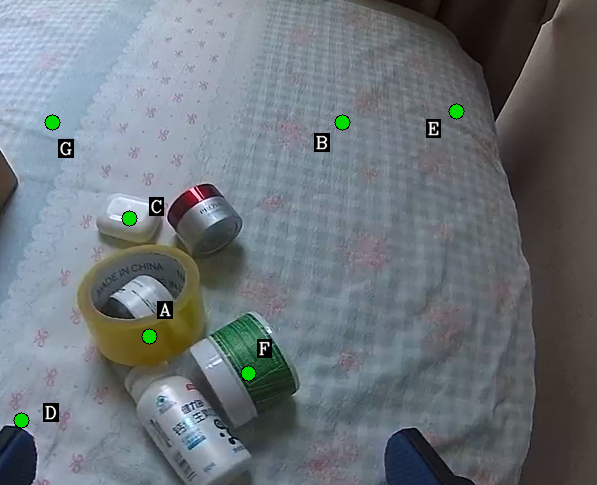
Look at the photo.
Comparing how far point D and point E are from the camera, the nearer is point D.
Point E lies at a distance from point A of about 19.5 in.
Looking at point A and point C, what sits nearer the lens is point A.
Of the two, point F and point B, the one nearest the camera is point F.
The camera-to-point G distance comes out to 16.3 in.
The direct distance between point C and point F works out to 7.3 in.
